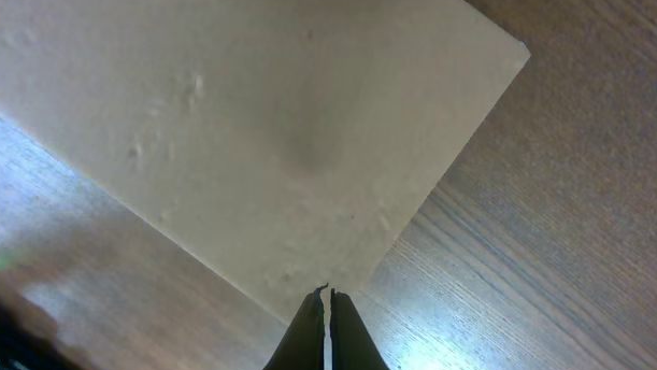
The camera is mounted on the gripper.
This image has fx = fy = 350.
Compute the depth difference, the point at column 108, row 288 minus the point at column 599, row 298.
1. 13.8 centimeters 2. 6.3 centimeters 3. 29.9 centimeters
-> 2
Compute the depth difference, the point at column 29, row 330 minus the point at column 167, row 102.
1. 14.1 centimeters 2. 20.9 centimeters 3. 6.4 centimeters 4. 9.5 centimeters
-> 2
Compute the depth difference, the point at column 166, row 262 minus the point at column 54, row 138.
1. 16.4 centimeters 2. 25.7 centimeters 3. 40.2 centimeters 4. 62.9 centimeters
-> 1
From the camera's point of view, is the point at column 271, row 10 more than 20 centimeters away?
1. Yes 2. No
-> 2
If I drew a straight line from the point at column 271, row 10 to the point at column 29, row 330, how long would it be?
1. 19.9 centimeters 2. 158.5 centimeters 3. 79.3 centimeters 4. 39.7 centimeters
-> 4
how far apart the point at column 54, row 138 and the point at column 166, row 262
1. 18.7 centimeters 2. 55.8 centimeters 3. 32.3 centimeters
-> 1
